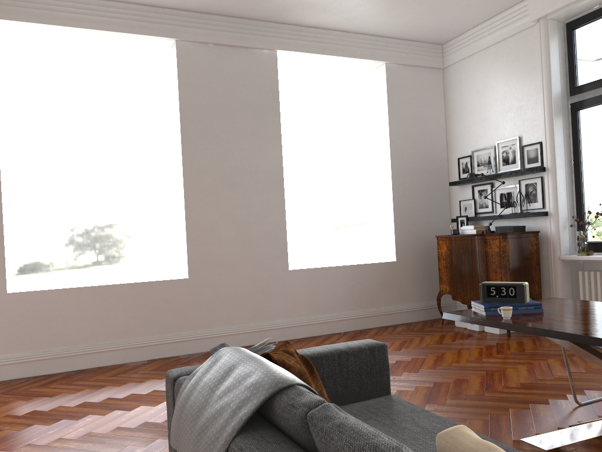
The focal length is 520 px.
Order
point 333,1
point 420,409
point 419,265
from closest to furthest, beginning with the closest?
point 420,409 → point 333,1 → point 419,265

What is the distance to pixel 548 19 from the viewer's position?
605 cm

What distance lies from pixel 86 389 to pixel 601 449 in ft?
13.4

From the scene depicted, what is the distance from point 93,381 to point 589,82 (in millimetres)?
6218

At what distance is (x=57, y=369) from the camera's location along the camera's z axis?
5464 millimetres

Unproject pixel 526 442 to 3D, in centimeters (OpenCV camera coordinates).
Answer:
(133, 121, 307)

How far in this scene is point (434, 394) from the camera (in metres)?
4.07

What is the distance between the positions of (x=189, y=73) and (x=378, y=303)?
3.84 metres

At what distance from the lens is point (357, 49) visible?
23.1 feet

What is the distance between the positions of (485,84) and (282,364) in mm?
5863

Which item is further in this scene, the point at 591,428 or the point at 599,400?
the point at 599,400

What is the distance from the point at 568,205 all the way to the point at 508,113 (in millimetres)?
1392

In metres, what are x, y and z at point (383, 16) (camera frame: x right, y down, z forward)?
(1.03, -2.77, 6.56)

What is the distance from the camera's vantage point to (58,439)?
3528 millimetres

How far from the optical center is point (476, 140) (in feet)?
23.5

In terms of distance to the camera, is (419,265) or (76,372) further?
(419,265)

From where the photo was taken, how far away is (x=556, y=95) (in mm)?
6068

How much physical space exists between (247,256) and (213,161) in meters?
1.22

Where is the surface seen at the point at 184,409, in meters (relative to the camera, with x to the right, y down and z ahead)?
(-0.48, 0.71, 2.16)

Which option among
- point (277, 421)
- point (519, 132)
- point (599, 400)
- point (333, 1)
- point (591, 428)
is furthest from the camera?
point (519, 132)

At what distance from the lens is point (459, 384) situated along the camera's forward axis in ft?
14.1

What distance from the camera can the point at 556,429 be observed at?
3237 mm

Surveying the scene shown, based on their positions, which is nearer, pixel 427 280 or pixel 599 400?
pixel 599 400
